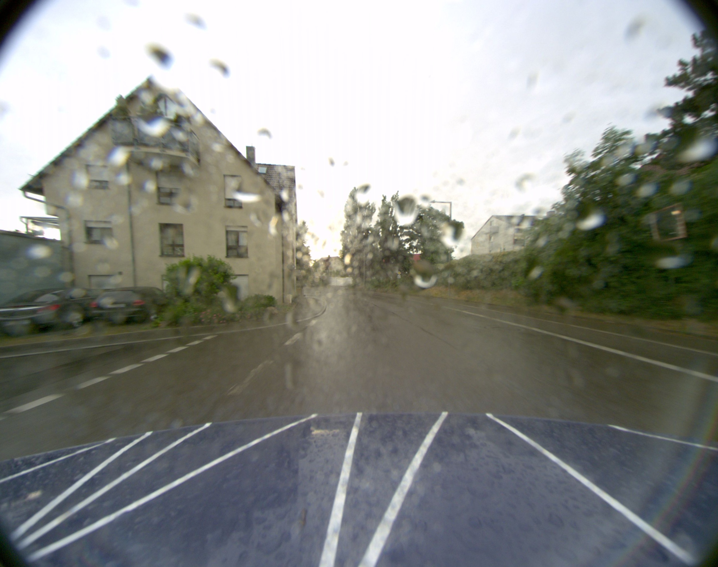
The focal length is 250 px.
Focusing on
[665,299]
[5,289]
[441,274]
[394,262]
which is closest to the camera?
[665,299]

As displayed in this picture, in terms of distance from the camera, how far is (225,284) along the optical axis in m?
12.0

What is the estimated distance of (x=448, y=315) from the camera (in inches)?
478

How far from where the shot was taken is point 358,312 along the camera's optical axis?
14.2 m

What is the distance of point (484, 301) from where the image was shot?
1657 cm

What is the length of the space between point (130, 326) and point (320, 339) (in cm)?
816

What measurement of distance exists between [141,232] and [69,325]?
602cm

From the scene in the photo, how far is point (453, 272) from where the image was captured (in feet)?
80.7

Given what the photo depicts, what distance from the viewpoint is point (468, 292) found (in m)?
20.6

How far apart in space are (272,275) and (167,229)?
6011 millimetres

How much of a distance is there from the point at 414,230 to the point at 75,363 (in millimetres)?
40559

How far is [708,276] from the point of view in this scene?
6260 mm

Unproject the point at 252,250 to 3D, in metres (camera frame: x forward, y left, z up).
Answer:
(14.27, 6.12, 2.01)

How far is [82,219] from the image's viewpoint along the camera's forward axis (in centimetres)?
1262

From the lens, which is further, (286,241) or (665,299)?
(286,241)

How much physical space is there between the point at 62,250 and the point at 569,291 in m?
23.4

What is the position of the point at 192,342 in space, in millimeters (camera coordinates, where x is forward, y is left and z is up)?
(7808, 5193, -1750)

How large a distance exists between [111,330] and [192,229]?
21.0 ft

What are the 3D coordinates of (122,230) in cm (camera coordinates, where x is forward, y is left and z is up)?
(1300, 1226, 286)

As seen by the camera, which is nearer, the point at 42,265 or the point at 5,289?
the point at 5,289

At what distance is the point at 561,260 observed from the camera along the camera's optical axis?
9.64 meters

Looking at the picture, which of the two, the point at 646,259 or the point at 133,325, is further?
the point at 133,325

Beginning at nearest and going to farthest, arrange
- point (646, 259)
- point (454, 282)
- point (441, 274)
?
point (646, 259), point (454, 282), point (441, 274)
